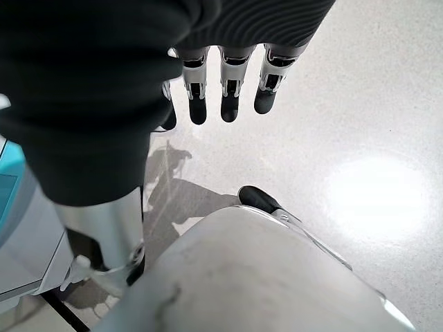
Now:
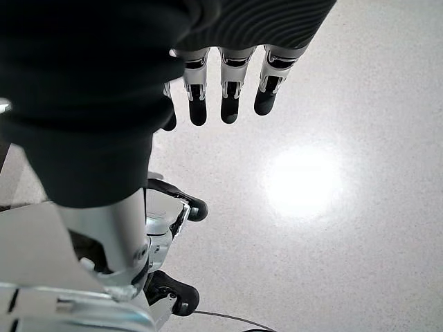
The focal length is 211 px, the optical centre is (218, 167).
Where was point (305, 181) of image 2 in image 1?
[418, 228]
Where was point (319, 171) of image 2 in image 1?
[439, 221]
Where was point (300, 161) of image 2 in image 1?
[417, 204]
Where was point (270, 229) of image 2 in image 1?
[362, 266]
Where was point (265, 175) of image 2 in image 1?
[371, 209]
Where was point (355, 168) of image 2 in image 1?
out of view
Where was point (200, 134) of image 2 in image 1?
[306, 151]
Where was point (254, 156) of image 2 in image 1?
[362, 187]
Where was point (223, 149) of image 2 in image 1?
[329, 171]
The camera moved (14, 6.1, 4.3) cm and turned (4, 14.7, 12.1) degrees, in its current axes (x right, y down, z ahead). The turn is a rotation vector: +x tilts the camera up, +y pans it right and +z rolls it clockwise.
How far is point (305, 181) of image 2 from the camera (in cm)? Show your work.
Match in image 1: (418, 228)
Lens distortion: small
With the camera's turn undone = (418, 228) rotated by (-4, -14.7, -12.1) degrees = (344, 200)
Parallax in x = 344 - 305 = 39 px
Pixels from centre = 344 - 218 = 126 px
Depth = (focal length · move right - pixels from centre · move ahead) / parallax = (211 · 14 - 126 · 4.3) / 39 = (2954 - 541.8) / 39 = 2412.2 / 39 = 61.9 cm
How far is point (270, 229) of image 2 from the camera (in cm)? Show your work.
Match in image 1: (362, 266)
Lens distortion: small
With the camera's turn undone = (362, 266) rotated by (-4, -14.7, -12.1) degrees = (312, 246)
Parallax in x = 312 - 270 = 42 px
Pixels from centre = 312 - 218 = 94 px
Depth = (focal length · move right - pixels from centre · move ahead) / parallax = (211 · 14 - 94 · 4.3) / 42 = (2954 - 404.2) / 42 = 2549.8 / 42 = 60.7 cm
